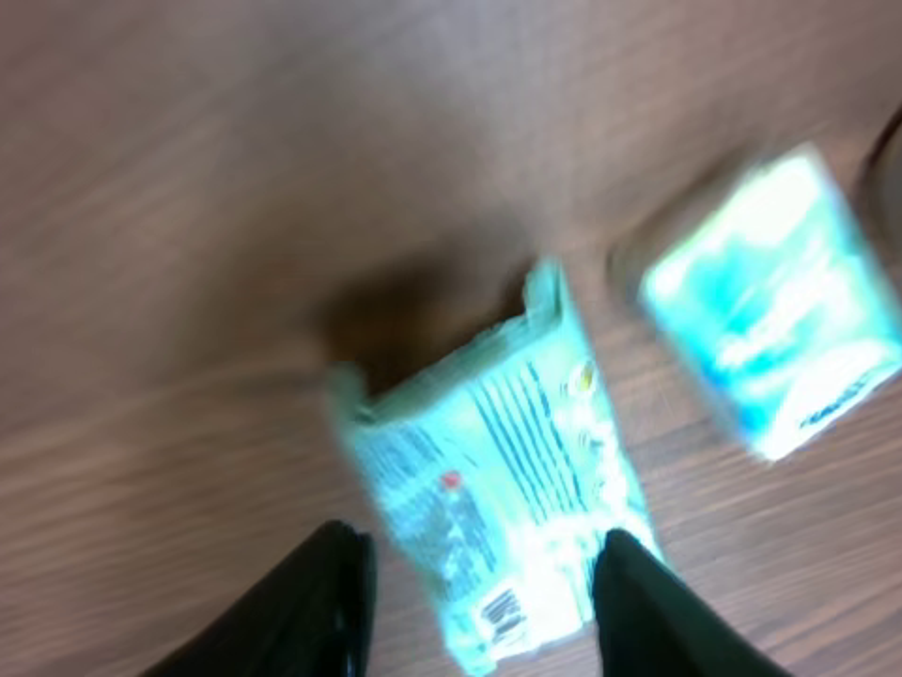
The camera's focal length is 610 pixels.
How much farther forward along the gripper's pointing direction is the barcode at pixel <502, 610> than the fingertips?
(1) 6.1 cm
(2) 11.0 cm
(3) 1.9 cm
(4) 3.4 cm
1

